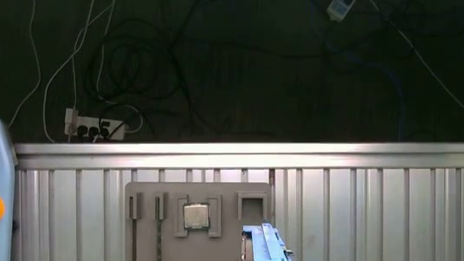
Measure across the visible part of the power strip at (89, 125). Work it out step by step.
Actual size: about 21.9 cm
Edge pixels: (65, 121), (125, 131)
Size in pixels = sqrt((125 - 65)^2 + (131 - 121)^2) = 61 px
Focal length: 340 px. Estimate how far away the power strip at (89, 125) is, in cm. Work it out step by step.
Distance from the camera = focal length * actual size / size in pixels = 340 * 21.9 / 61 = 122.1 cm
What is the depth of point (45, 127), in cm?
128.8
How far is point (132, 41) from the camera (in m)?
1.29
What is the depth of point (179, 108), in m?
1.30
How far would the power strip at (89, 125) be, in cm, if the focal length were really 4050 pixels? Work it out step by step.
Distance from the camera = focal length * actual size / size in pixels = 4050 * 21.9 / 61 = 1454.0 cm
